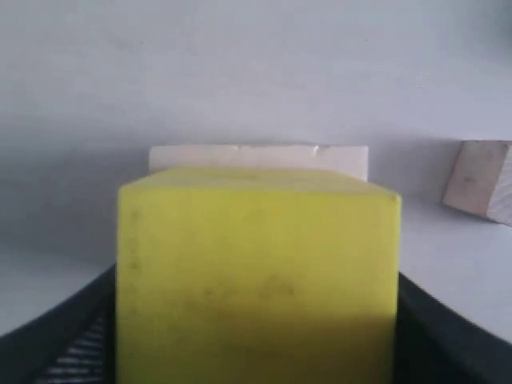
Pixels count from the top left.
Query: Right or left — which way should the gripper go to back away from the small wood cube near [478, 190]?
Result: left
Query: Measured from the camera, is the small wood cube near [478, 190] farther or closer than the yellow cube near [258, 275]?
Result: farther
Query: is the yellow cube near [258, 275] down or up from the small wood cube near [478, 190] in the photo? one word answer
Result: down
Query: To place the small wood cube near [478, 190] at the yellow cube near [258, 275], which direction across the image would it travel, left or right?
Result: left
